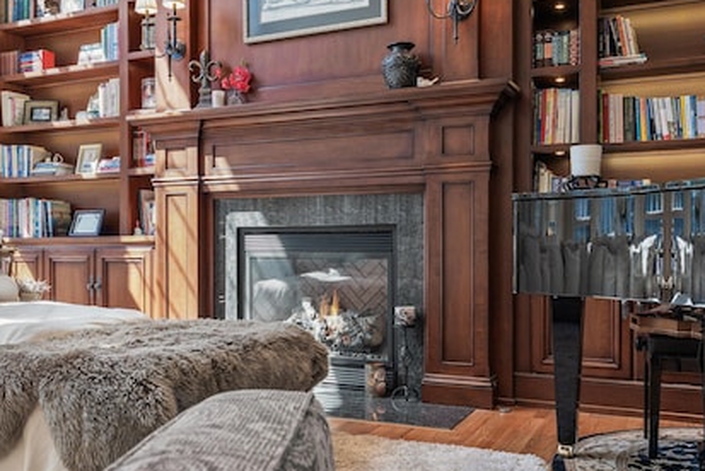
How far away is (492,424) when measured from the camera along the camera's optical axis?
3.21m

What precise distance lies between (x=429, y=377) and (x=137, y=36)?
3.02 m

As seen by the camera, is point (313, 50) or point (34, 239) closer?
point (313, 50)

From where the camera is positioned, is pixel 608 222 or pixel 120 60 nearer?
pixel 608 222

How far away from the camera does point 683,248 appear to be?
6.29 ft

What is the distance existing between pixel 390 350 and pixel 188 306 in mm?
1290

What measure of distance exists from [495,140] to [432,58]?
0.56m

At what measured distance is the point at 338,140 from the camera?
3872mm

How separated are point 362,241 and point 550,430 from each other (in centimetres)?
144

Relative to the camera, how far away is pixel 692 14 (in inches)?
141

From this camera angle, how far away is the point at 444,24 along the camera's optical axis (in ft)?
12.2

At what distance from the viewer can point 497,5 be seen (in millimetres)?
3650

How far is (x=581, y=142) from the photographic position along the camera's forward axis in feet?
11.5

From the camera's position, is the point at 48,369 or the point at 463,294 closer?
the point at 48,369

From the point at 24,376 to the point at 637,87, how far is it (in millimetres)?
3185

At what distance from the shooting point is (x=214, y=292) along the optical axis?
4.26 meters

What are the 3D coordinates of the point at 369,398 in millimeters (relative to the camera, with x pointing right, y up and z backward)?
(90, -885, -3726)

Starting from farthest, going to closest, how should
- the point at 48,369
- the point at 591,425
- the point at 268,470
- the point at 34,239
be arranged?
1. the point at 34,239
2. the point at 591,425
3. the point at 48,369
4. the point at 268,470

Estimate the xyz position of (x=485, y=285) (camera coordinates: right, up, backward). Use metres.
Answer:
(0.67, -0.26, -3.55)

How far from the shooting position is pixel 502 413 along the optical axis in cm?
342

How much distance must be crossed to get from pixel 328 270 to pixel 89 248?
1752mm

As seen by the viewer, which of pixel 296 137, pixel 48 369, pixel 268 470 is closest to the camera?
pixel 268 470

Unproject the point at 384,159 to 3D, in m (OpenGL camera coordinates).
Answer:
(0.17, 0.41, -3.77)
